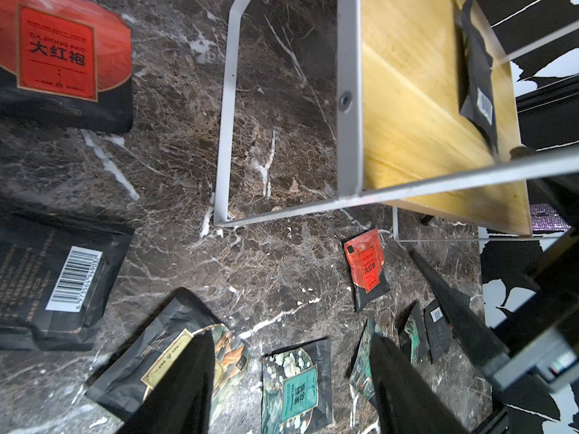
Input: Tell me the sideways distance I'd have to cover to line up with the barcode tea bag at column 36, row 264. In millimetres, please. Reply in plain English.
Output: Something like 154 millimetres left.
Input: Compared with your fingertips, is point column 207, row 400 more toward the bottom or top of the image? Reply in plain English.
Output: Point column 207, row 400 is closer to the bottom edge than the fingertips.
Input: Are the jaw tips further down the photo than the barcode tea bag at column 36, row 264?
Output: Yes.
